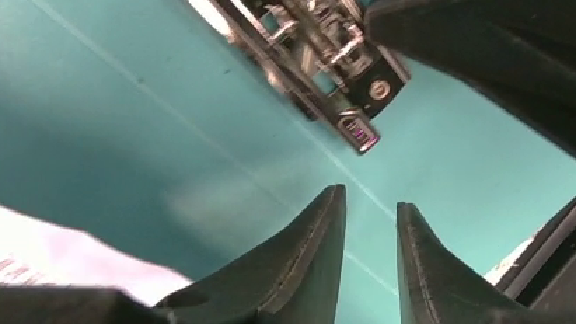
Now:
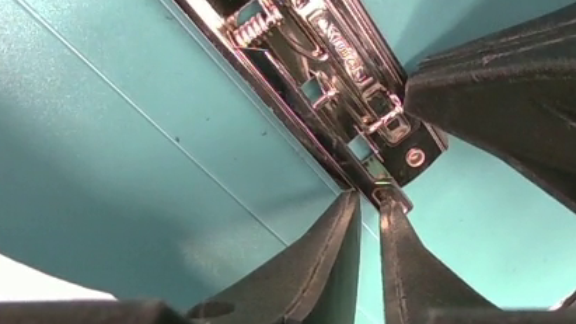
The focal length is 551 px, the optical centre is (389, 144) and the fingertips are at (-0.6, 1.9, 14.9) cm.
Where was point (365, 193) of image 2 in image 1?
[331, 123]
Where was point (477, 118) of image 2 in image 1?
[433, 42]
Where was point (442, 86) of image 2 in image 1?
[394, 11]
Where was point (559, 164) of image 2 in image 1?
[514, 83]
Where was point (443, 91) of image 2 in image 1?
[397, 17]
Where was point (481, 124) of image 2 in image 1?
[438, 47]
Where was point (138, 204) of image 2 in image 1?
[111, 149]
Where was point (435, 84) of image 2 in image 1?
[388, 10]
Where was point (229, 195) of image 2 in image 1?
[201, 138]
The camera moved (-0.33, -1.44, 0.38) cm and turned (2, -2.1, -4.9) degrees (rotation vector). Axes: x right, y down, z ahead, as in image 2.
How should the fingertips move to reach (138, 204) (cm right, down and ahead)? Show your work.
In image 1: (111, 149)
Lens distortion: small
With the camera's turn undone = (111, 149) rotated by (-2, 2.1, 4.9) degrees = (136, 145)
Parallax in y = 145 − 204 = -59 px
Pixels from centre = 145 − 144 = 1 px
Depth = (focal length × move down − pixels from centre × move ahead) / parallax = (551 × (-1.44) − 1 × 0.38) / (-59) = (-793.44 − 0.38) / (-59) = -793.82 / (-59) = 13.5 cm
Right of the camera = (x − centre x) × depth / focal length = (138 − 389) × 13.5 / 551 = -6.1 cm
Down from the camera = (y − centre y) × depth / focal length = (204 − 144) × 13.5 / 551 = 1.5 cm
From the fingertips = (right, down, depth) − fingertips = (-6.1, 1.5, 13.5) − (-0.6, 1.9, 14.9) = (-5.5, -0.4, -1.4) cm
Between the fingers? no
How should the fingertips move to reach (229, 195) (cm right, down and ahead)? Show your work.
In image 1: (201, 138)
Lens distortion: small
With the camera's turn undone = (201, 138) rotated by (-2, 2.1, 4.9) degrees = (224, 142)
Parallax in y = 142 − 195 = -53 px
Pixels from centre = 142 − 144 = -2 px
Depth = (focal length × move down − pixels from centre × move ahead) / parallax = (551 × (-1.44) − (-2) × 0.38) / (-53) = (-793.44 − (-0.76)) / (-53) = -792.68 / (-53) = 15.0 cm
Right of the camera = (x − centre x) × depth / focal length = (229 − 389) × 15.0 / 551 = -4.4 cm
Down from the camera = (y − centre y) × depth / focal length = (195 − 144) × 15.0 / 551 = 1.4 cm
From the fingertips = (right, down, depth) − fingertips = (-4.4, 1.4, 15.0) − (-0.6, 1.9, 14.9) = (-3.8, -0.5, 0.1) cm
Between the fingers? maybe
